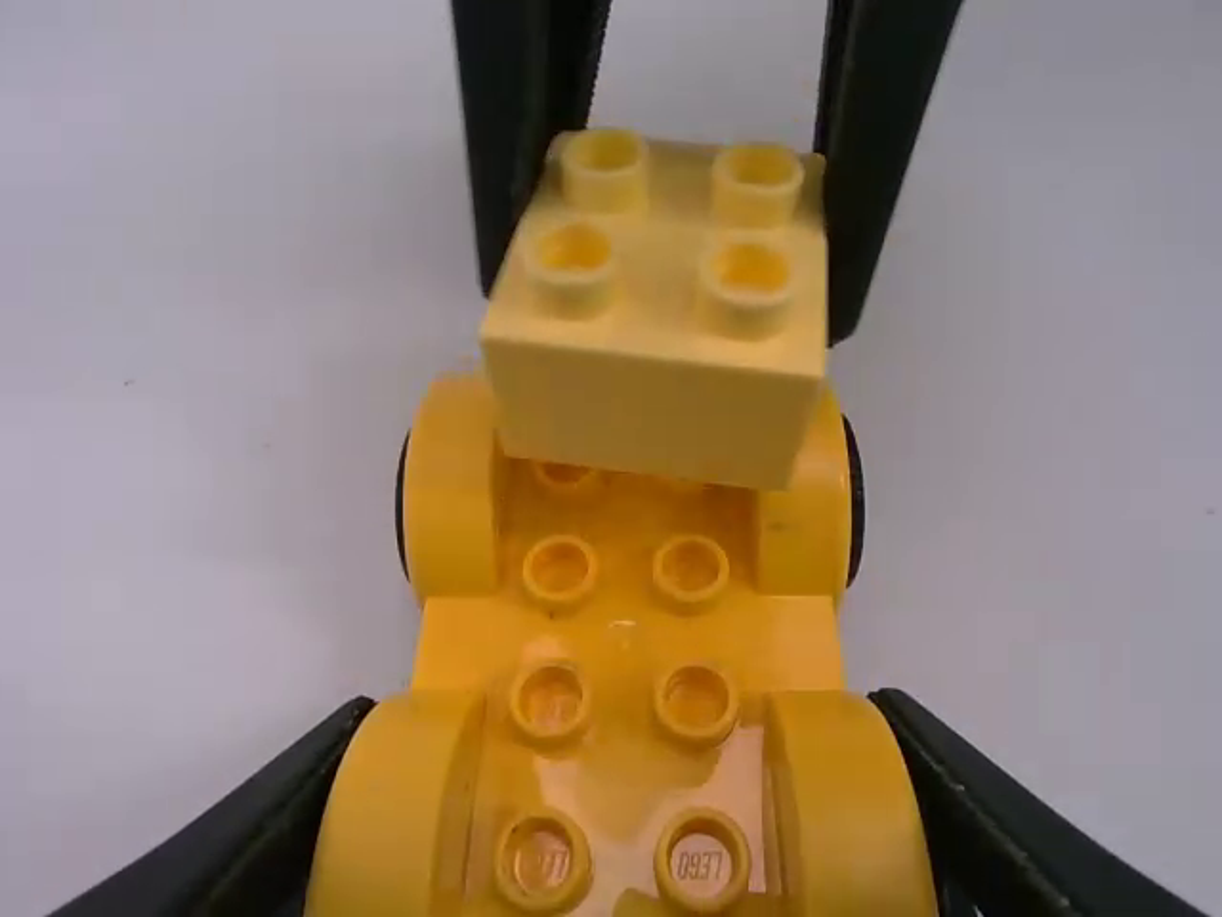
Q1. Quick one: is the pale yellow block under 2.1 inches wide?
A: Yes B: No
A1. A

